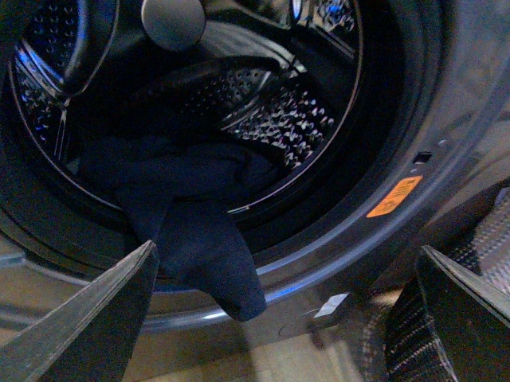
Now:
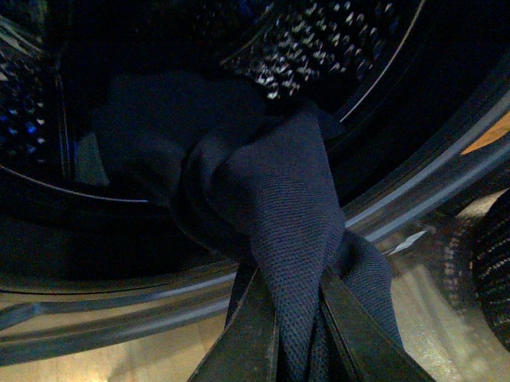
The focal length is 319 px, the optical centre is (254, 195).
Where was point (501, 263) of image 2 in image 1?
[406, 340]
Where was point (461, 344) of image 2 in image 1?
out of view
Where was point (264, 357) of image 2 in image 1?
on the gripper
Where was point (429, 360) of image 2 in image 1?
out of view
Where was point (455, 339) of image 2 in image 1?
out of view
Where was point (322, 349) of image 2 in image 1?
on the gripper
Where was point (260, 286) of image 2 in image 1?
on the gripper
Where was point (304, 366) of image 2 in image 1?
on the gripper
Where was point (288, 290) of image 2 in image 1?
on the gripper
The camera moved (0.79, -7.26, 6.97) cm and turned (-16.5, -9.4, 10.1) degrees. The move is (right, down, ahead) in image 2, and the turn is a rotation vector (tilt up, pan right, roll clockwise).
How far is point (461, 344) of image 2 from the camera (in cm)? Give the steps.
In image 1: out of view, so can't triangulate
Depth ≈ 56.2 cm
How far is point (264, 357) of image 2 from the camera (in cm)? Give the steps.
In image 1: it moves with the camera, so can't triangulate
Depth ≈ 5.8 cm
